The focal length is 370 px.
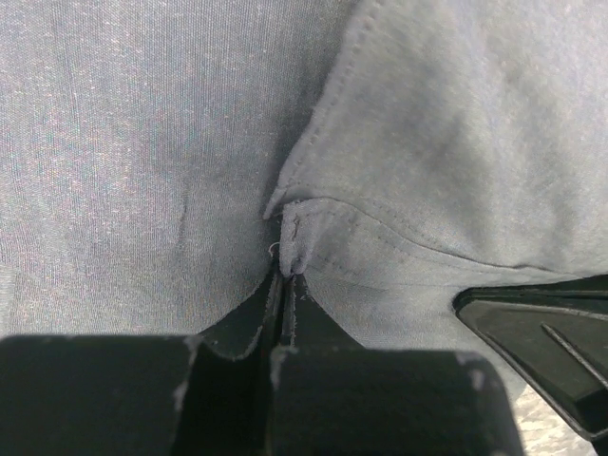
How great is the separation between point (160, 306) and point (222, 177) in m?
0.060

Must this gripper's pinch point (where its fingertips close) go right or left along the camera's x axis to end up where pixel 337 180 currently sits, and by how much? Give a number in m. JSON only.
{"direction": "right", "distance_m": 0.019}

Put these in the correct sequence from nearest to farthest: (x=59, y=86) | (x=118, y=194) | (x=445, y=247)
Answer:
(x=59, y=86) → (x=118, y=194) → (x=445, y=247)

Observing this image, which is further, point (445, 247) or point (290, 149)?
point (445, 247)

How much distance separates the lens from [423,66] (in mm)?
125

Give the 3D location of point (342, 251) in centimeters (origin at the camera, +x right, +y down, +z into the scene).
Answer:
(1.6, 0.9, 15.2)

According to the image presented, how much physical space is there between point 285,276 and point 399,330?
0.259 ft

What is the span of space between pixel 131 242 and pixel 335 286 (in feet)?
0.275

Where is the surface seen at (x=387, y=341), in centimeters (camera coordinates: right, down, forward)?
(4.1, 5.4, 18.0)

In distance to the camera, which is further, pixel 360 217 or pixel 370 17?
pixel 360 217

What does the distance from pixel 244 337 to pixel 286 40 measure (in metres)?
0.093

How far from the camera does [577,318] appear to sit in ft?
0.511

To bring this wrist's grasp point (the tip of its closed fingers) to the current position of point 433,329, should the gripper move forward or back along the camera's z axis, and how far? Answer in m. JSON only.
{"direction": "forward", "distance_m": 0.035}

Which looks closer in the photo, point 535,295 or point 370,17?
point 370,17

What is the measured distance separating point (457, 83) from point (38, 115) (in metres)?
0.136

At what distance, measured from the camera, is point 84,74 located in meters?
0.111

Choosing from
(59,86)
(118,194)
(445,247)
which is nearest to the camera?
(59,86)

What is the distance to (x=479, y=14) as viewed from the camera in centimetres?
12.3

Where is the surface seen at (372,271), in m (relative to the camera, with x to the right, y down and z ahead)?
(0.030, 0.017, 0.156)

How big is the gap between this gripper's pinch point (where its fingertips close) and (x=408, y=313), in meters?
0.066

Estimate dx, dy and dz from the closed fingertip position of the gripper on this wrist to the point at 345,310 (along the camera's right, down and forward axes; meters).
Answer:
(0.025, 0.018, 0.019)

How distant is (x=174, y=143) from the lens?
0.128 metres

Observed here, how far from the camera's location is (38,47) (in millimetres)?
104

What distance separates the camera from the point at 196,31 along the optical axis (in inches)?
4.46

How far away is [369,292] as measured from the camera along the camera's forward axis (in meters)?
0.165

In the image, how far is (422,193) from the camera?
14.9 centimetres

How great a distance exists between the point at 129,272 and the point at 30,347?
0.117 meters
